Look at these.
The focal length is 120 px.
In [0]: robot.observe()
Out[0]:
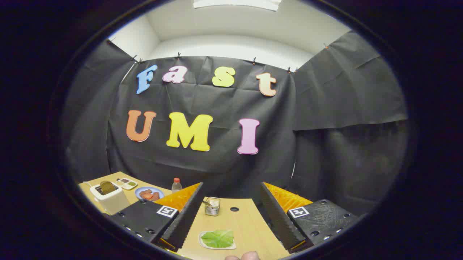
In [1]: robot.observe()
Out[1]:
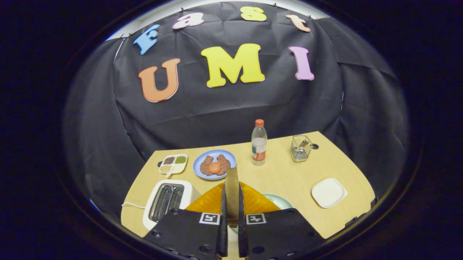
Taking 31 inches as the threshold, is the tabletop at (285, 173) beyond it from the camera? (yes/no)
no
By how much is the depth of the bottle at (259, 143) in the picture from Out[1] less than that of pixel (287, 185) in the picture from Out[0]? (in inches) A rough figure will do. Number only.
14
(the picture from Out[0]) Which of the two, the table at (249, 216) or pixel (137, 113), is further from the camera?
pixel (137, 113)
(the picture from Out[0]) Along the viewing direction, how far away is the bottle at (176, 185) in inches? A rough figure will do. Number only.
19
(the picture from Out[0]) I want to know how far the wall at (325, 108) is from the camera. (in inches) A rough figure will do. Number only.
24
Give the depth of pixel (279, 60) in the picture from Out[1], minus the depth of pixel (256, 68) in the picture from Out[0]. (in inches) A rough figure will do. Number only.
-16
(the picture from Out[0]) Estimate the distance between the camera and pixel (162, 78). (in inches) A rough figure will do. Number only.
33
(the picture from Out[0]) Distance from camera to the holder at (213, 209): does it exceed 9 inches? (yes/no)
yes
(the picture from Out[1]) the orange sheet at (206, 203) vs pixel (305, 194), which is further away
pixel (305, 194)
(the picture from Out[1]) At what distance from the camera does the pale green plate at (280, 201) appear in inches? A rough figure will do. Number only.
12
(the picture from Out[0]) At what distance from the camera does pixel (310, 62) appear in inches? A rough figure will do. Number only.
28
